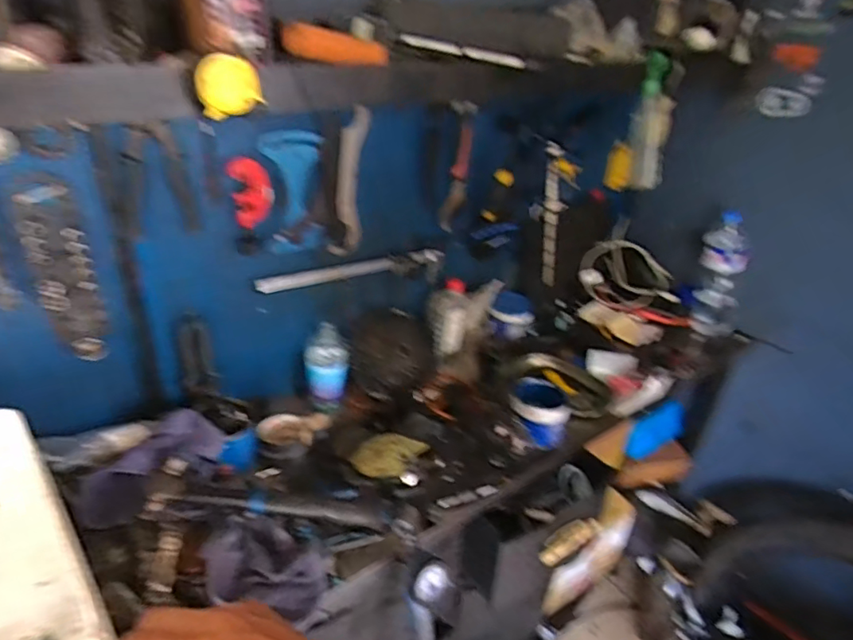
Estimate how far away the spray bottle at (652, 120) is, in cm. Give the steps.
Edges: (663, 52), (638, 190)
Real size: about 26.8 cm
Size in the image = sqrt((663 - 638)^2 + (190 - 52)^2) = 140 px
Focal length: about 550 px
Distance from the camera = focal length * real size / size in the image = 550 * 26.8 / 140 = 105.3 cm
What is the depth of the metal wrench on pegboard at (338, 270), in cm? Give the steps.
Edges: (254, 289), (444, 256)
Real size: about 37.0 cm
Size in the image = sqrt((444 - 254)^2 + (289 - 256)^2) = 193 px
Distance from the camera = focal length * real size / size in the image = 550 * 37.0 / 193 = 105.4 cm
